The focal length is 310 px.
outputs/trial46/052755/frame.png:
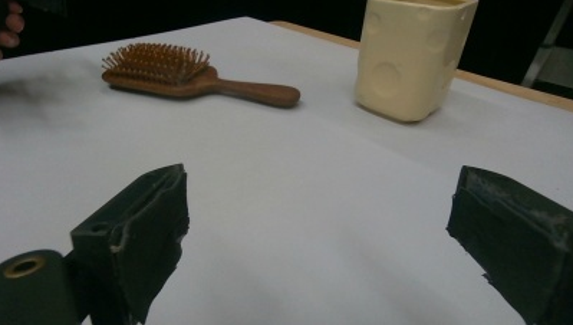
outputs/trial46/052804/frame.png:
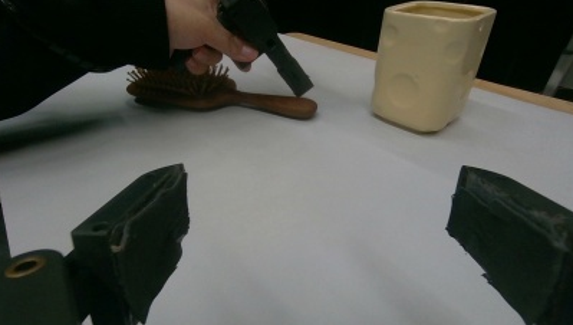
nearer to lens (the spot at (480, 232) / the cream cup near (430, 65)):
The spot at (480, 232)
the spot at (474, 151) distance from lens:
29 centimeters
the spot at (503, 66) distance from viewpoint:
150 centimeters
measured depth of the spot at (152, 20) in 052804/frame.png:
27 centimeters
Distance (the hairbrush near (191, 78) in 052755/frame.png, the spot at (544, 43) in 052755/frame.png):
163 centimeters
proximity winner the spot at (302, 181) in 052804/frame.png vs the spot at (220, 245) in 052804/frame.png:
The spot at (220, 245) in 052804/frame.png
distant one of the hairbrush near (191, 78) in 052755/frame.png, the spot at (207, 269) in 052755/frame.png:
The hairbrush near (191, 78) in 052755/frame.png
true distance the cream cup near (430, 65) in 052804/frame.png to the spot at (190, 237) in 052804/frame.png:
24 centimeters
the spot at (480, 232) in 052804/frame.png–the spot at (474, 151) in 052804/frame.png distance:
25 centimeters
